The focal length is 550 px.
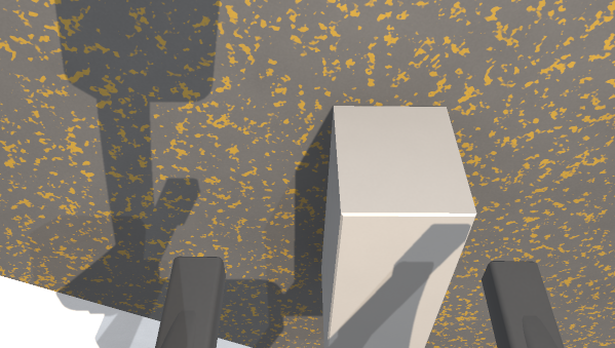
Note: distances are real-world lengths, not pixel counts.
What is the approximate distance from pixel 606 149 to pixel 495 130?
1.60 inches

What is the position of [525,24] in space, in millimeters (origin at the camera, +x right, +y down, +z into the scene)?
(59, -41, 149)

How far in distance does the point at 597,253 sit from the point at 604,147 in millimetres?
66

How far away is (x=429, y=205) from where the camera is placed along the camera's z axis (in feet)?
0.470

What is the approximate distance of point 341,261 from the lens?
0.156 m

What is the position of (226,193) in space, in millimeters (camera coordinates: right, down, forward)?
(-29, 7, 200)

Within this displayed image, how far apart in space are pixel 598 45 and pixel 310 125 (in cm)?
8.6

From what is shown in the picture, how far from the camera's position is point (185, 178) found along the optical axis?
194 mm

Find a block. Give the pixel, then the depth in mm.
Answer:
[390, 231], 146 mm

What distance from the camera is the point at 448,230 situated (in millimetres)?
146

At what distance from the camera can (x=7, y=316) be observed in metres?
0.268

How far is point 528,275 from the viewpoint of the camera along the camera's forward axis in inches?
4.54

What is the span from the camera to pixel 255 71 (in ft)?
0.524

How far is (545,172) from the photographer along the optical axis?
19.4 cm
